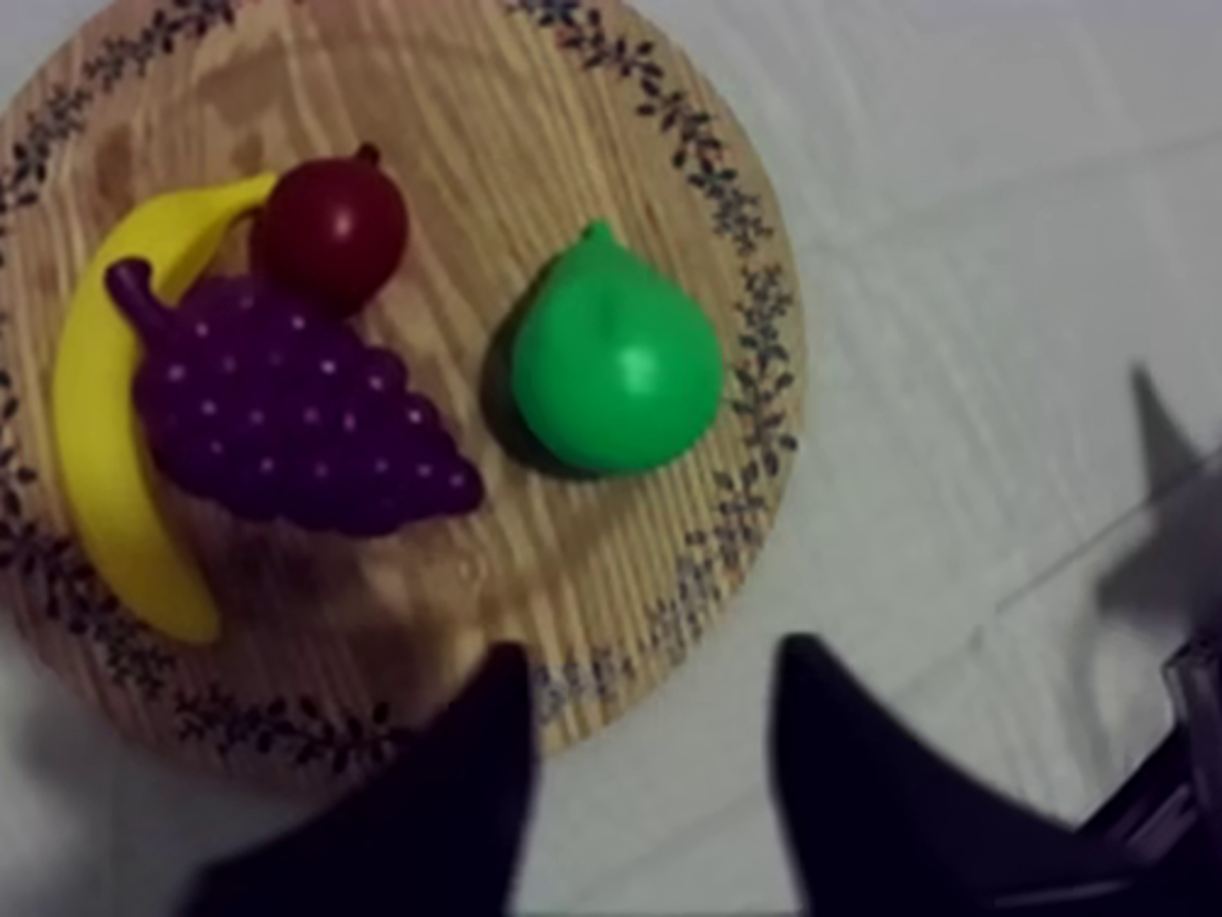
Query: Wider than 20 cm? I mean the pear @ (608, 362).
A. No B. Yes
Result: A.
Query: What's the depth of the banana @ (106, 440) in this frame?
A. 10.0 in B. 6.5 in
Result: A.
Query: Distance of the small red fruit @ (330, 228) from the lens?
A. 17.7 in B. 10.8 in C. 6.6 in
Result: B.
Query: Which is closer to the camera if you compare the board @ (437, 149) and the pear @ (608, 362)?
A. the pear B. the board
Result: A.
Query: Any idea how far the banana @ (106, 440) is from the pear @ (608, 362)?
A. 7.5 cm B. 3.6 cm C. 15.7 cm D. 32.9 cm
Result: C.
